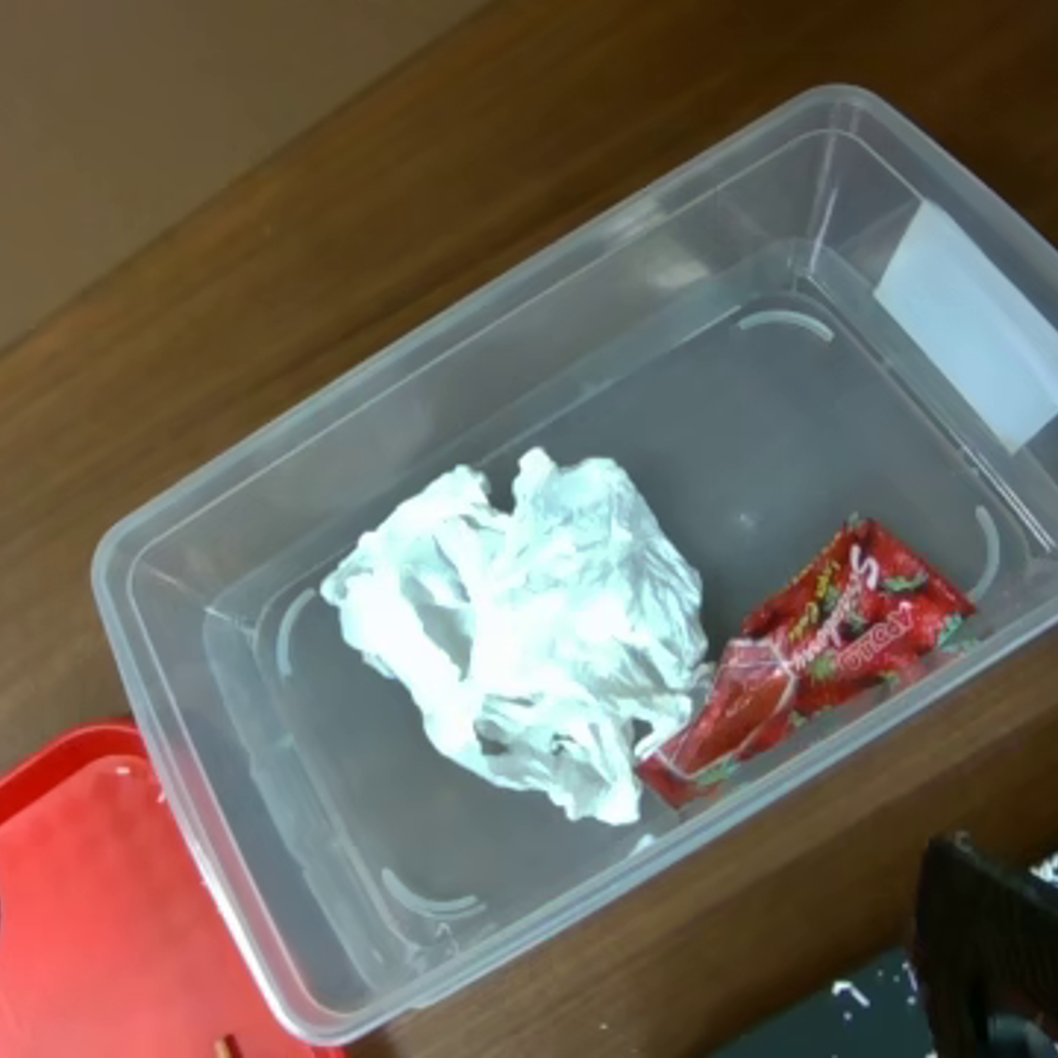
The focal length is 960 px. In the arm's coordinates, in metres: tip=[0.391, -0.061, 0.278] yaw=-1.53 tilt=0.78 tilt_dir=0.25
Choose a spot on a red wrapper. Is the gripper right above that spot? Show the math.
Red wrapper: pixel (847, 633)
Spot straight below the gripper: (600, 859)
Offset right in the picture: about 0.096 m
Offset up in the picture: about 0.080 m
Picture right, in the arm's axes = (cos(yaw), sin(yaw)) = (cos(-1.53), sin(-1.53)) = (0.041, -0.999)
Picture up, in the arm's axes = (-sin(yaw), cos(yaw)) = (0.999, 0.041)
Move = offset right * picture right + offset up * picture up = 0.096 * (0.041, -0.999) + 0.080 * (0.999, 0.041) = (0.084, -0.093) m
New position = tip + move = (0.391, -0.061) + (0.084, -0.093) = (0.475, -0.154) m
Distance to move = sqrt(0.084^2 + (-0.093)^2) = 0.125 m
Lined up (within 0.02 m)? 0.125 >= 0.02, so no
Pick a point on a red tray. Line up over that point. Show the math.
Red tray: pixel (116, 971)
Spot straight below the gripper: (600, 859)
Offset right in the picture: about -0.198 m
Offset up in the picture: about -0.045 m
Picture right, in the arm's axes = (cos(yaw), sin(yaw)) = (cos(-1.53), sin(-1.53)) = (0.041, -0.999)
Picture up, in the arm's axes = (-sin(yaw), cos(yaw)) = (0.999, 0.041)
Move = offset right * picture right + offset up * picture up = -0.198 * (0.041, -0.999) + (-0.045) * (0.999, 0.041) = (-0.053, 0.196) m
New position = tip + move = (0.391, -0.061) + (-0.053, 0.196) = (0.338, 0.135) m
Distance to move = sqrt((-0.053)^2 + 0.196^2) = 0.203 m
Lined up already (within 0.02 m)? 0.203 >= 0.02, so no
